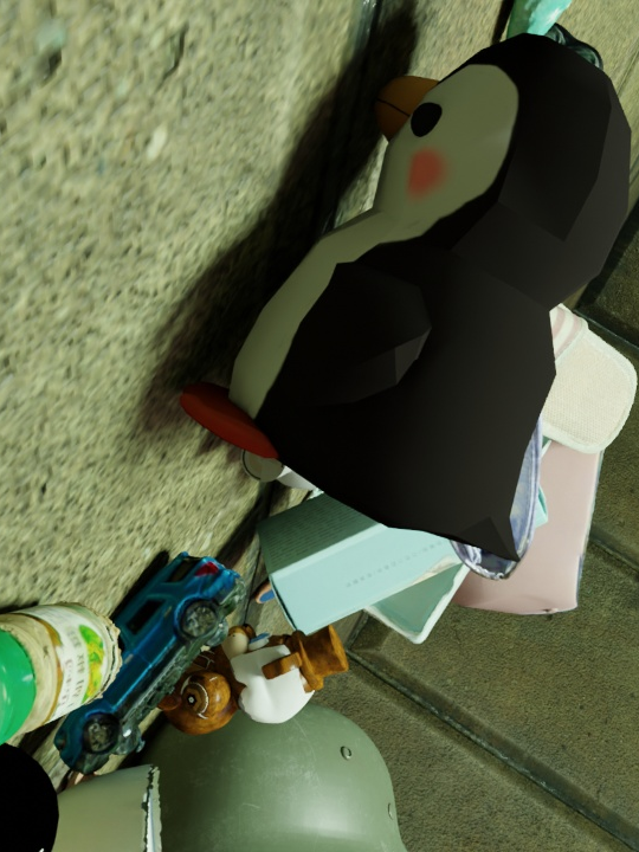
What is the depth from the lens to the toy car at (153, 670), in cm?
52.9
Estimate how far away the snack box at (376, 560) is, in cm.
68.1
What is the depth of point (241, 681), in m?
0.593
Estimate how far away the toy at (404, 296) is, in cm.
41.8
